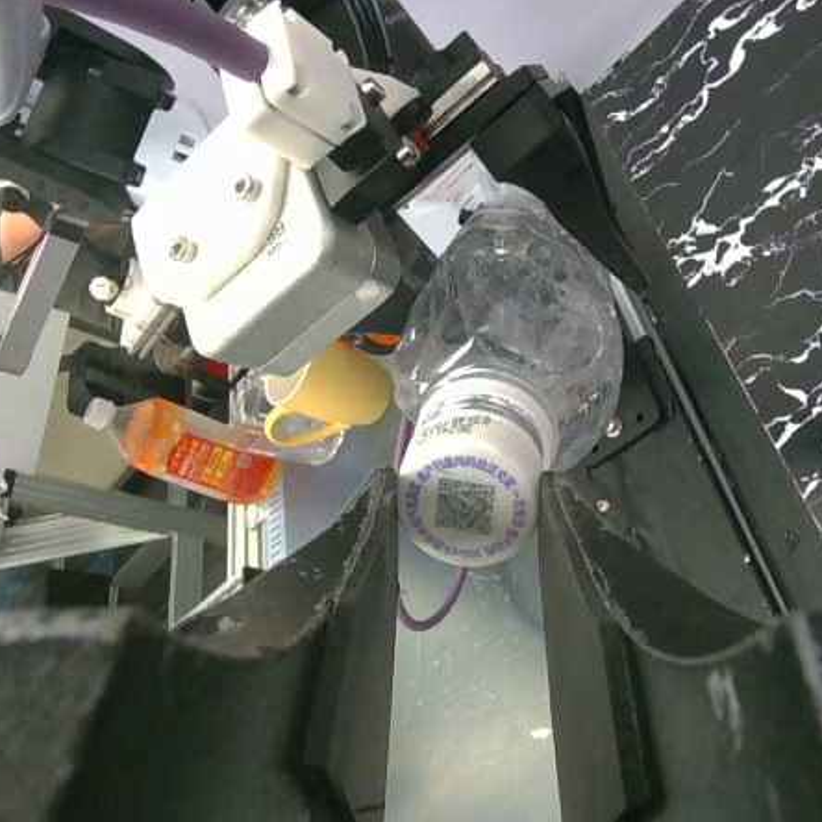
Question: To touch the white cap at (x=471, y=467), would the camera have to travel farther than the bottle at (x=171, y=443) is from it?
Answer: No

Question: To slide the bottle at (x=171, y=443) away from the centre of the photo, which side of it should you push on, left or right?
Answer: Right

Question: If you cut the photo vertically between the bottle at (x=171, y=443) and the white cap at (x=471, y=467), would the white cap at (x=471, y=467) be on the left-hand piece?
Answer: No

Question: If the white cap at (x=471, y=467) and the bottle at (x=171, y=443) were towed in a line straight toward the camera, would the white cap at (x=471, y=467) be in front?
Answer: Yes

